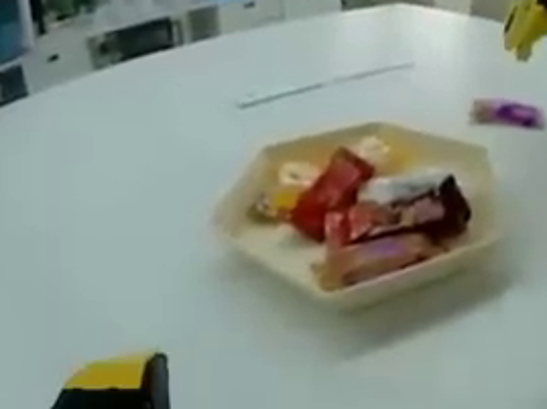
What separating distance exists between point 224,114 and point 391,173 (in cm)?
29.8

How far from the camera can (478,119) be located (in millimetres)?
431

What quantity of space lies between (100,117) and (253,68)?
0.289 metres

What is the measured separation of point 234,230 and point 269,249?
3.0cm

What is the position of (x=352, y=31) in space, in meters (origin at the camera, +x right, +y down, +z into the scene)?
(0.168, -0.400, 0.933)

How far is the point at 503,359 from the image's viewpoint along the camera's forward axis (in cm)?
19.0

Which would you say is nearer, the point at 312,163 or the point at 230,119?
the point at 312,163

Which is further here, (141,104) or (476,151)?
(141,104)

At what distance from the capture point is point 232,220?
0.317 metres

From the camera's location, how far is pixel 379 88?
0.569m

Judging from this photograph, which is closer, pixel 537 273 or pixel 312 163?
pixel 537 273

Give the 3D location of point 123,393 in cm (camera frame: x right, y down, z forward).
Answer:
(-4.1, 4.6, 9.7)

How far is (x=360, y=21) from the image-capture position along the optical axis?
103.6cm

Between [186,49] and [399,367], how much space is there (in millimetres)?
993

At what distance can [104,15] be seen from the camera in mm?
2139

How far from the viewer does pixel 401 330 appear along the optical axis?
225mm

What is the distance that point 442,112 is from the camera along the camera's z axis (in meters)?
0.466

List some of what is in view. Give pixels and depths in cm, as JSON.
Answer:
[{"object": "purple snack packet", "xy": [507, 112], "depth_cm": 41.3}, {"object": "shallow beige tray", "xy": [360, 212], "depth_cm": 28.5}, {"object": "white worktop", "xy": [62, 267], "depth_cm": 33.9}]
